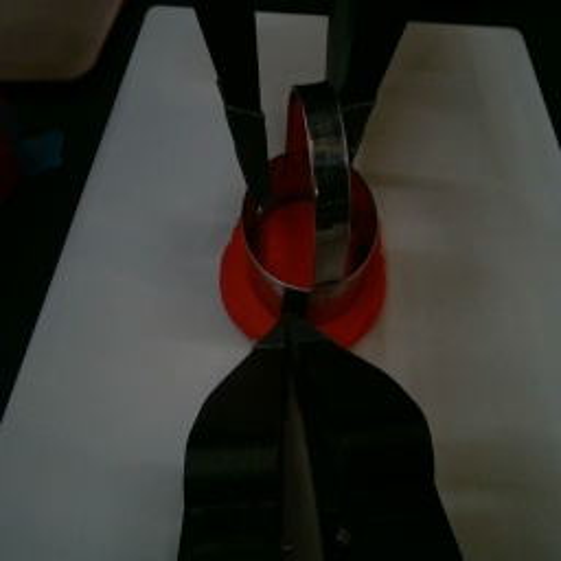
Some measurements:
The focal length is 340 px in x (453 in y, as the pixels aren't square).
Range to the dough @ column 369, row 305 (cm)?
Its depth is about 13.4 cm.
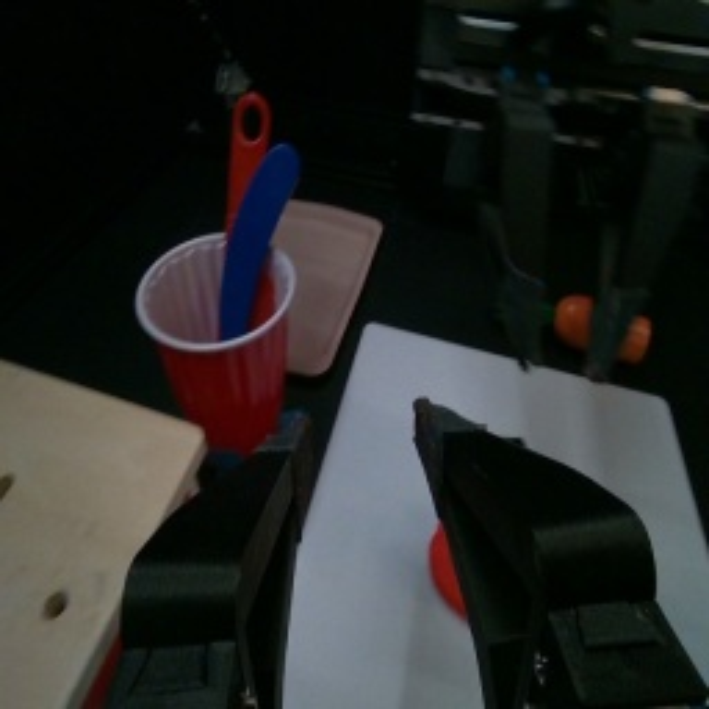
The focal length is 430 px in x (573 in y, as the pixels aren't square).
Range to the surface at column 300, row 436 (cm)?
Its depth is about 12.4 cm.
